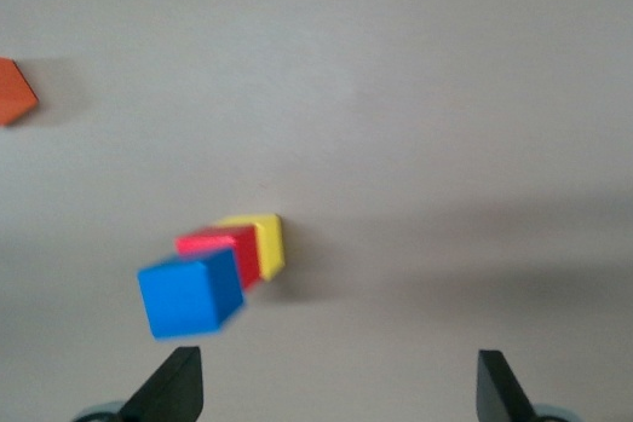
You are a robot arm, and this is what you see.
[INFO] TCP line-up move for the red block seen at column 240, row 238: Left by 9.1 centimetres / up by 0.1 centimetres
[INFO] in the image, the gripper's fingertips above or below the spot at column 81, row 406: Above
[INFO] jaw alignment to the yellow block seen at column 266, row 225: Left by 8.4 centimetres / up by 0.0 centimetres
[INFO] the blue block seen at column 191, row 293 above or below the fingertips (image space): Above
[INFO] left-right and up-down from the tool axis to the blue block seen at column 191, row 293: Left by 10.7 centimetres / down by 2.2 centimetres
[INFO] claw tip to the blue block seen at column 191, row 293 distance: 17.5 centimetres
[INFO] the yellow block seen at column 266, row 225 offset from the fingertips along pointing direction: 25.6 centimetres
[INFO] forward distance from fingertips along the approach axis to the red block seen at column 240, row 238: 19.8 centimetres
